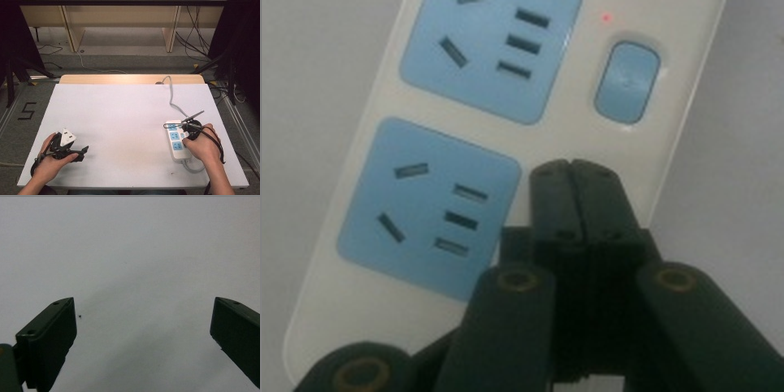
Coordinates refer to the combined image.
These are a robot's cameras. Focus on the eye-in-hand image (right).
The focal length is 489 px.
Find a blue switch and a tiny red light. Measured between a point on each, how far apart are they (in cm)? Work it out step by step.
Blue switch: pixel (627, 81), depth ≈ 11.0 cm
Tiny red light: pixel (608, 16), depth ≈ 11.0 cm
Offset in the image plane ≈ 1.6 cm
Depth offset = 11.0 - 11.0 = 0.0 cm
Total distance = sqrt(offset in the image plane^2 + depth offset^2) = sqrt(1.6^2 + 0.0^2) = 1.6 cm
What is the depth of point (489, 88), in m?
0.11
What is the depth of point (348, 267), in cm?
10.9
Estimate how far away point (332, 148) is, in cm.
13.9
